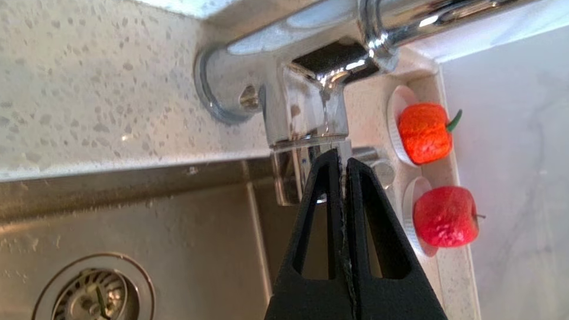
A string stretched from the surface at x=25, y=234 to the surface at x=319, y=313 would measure 36.5 cm.
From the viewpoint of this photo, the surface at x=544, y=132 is 45.9 cm away.
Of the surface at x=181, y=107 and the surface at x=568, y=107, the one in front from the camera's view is the surface at x=181, y=107.
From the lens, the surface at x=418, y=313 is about 7.7 cm away.
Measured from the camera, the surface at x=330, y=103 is 20.8 cm away.
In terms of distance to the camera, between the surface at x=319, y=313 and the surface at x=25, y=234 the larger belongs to the surface at x=25, y=234.
